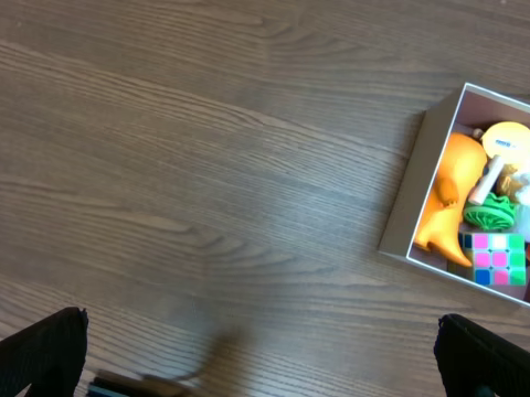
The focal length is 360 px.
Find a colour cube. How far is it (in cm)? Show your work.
Position in the image: (495, 249)
Edge pixels: (468, 259), (525, 259)
Span in pixels = 525 - 468 = 57 px
Physical span ≈ 6.0 cm
Distance from the camera = focal length * physical span / span in pixels = 360 * 6.0 / 57 = 37.9 cm
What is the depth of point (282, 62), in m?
0.460
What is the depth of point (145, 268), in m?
0.440
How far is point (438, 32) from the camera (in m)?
0.464
